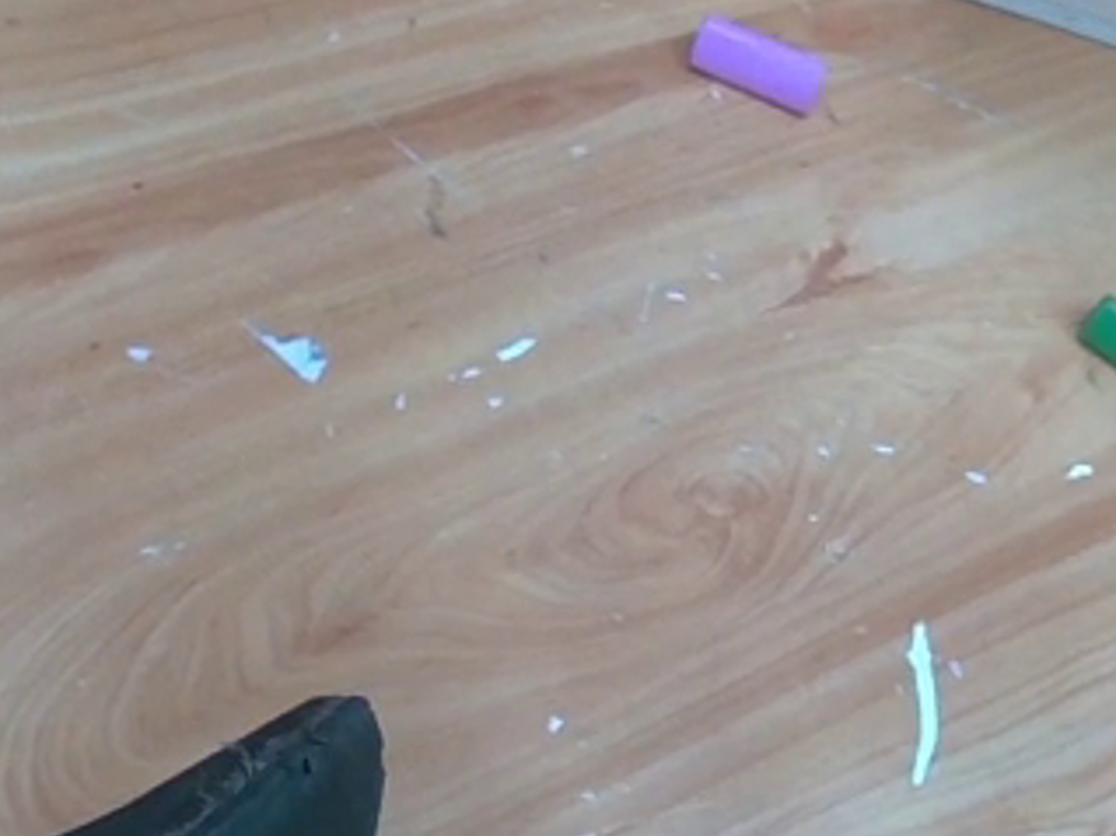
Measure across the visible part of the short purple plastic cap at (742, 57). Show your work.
Real size ≈ 3.1 cm
Edge pixels: (693, 36), (819, 90)
Apparent size = sqrt((819 - 693)^2 + (90 - 36)^2) = 137 px
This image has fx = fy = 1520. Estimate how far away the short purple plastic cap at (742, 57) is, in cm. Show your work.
Distance from the camera = focal length * real size / apparent size = 1520 * 3.1 / 137 = 34.4 cm
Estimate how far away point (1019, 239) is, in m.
0.357
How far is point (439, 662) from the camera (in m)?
0.269
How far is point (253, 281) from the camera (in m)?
0.289
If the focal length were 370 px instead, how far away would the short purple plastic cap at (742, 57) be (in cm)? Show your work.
Distance from the camera = focal length * real size / apparent size = 370 * 3.1 / 137 = 8.4 cm
